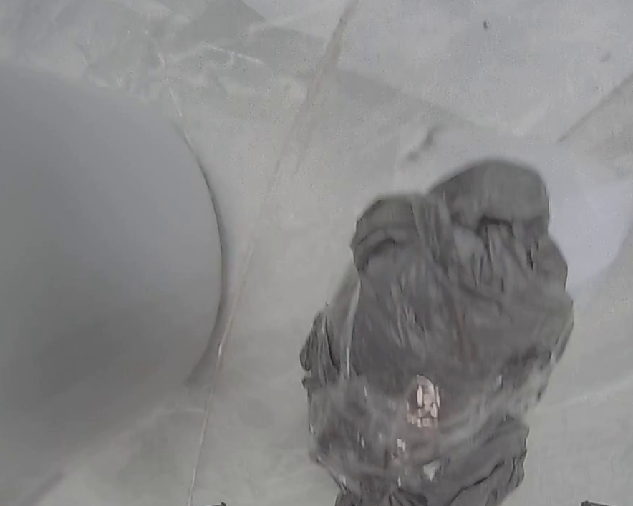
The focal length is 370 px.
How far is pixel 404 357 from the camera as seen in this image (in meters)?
0.086

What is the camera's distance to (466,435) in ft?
0.285

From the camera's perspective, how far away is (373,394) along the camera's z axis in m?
0.093

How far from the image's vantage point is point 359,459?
3.81 inches

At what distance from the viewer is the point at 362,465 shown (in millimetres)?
96

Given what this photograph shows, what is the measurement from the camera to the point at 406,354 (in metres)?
0.085

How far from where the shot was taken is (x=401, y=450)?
0.090m

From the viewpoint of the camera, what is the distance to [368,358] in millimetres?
94

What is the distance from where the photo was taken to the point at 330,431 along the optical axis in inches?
4.15
